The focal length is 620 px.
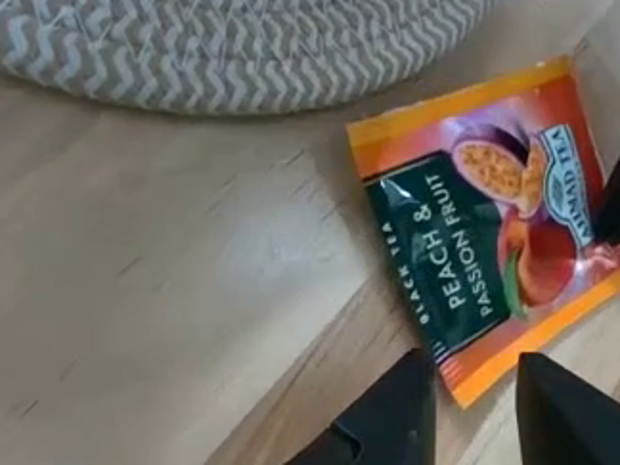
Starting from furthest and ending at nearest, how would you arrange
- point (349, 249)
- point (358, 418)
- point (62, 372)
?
point (349, 249) → point (62, 372) → point (358, 418)

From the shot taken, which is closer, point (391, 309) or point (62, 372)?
point (62, 372)

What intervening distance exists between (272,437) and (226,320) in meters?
0.024

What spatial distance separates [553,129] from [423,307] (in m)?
0.062

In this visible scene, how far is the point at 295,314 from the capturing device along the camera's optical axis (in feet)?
0.417

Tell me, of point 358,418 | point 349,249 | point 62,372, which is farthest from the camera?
point 349,249

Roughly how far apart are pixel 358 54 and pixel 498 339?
2.81 inches

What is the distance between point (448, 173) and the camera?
142mm

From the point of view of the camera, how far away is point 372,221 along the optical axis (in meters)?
0.137

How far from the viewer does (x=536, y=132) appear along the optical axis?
0.502 ft

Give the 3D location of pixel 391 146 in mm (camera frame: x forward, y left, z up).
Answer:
(138, -18, 19)

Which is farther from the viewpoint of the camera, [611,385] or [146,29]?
[611,385]

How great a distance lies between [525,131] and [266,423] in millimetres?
94

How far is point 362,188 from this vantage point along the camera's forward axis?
0.452 feet

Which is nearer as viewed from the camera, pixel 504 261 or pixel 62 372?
pixel 62 372

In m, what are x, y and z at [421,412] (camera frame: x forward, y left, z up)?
(0.078, -0.014, -0.023)

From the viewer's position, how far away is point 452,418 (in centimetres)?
13.4

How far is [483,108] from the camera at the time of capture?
14.9cm

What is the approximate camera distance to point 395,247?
134 mm

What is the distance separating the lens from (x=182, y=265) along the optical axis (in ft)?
0.400

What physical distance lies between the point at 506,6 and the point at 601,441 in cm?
13.0

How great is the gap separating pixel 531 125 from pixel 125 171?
9.5cm

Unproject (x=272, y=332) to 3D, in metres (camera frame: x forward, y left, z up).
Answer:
(0.125, 0.007, -0.020)
